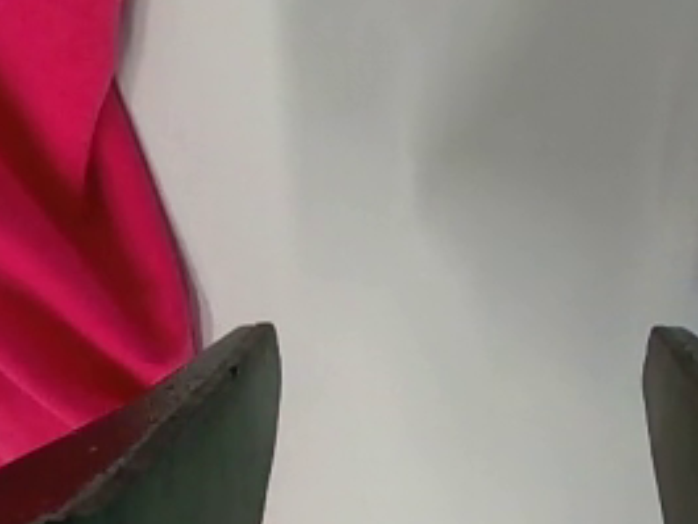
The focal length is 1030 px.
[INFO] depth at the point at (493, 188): 171 millimeters.
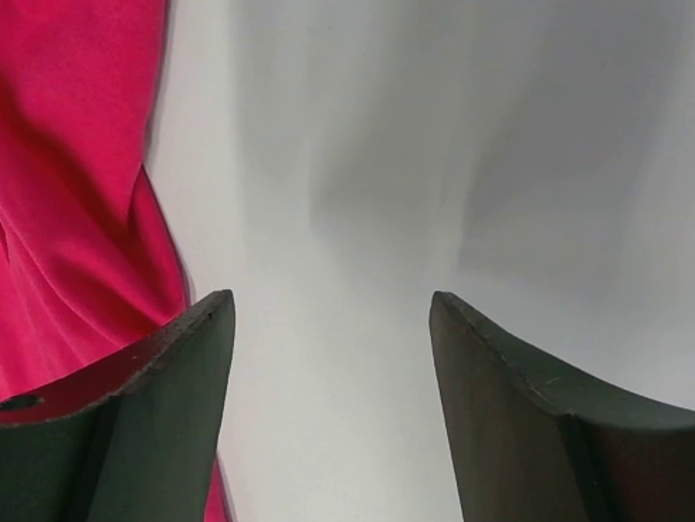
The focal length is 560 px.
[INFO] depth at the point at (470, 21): 134 millimeters.
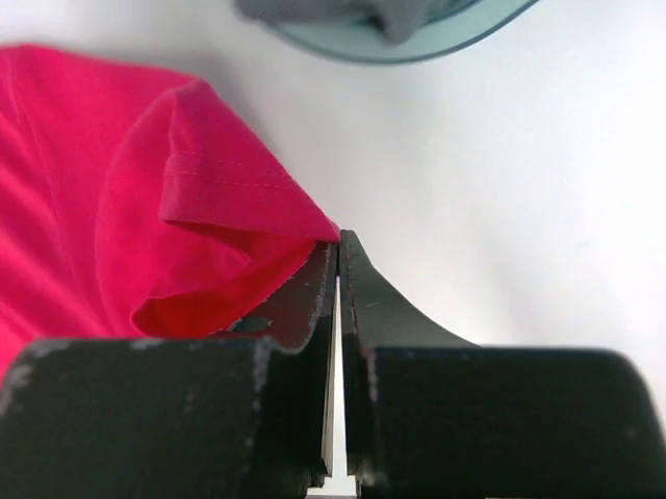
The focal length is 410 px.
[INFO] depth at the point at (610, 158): 264 millimeters.
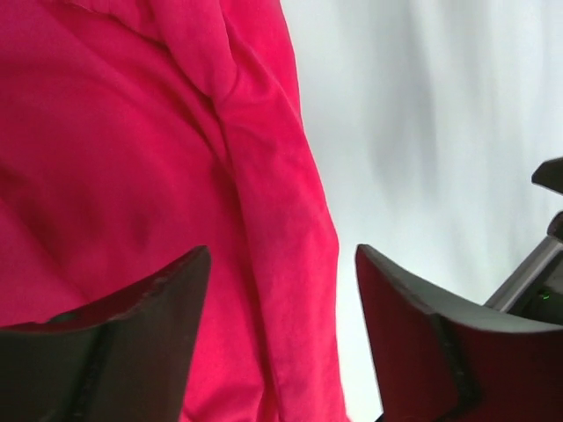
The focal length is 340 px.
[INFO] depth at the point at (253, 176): 165 millimeters.
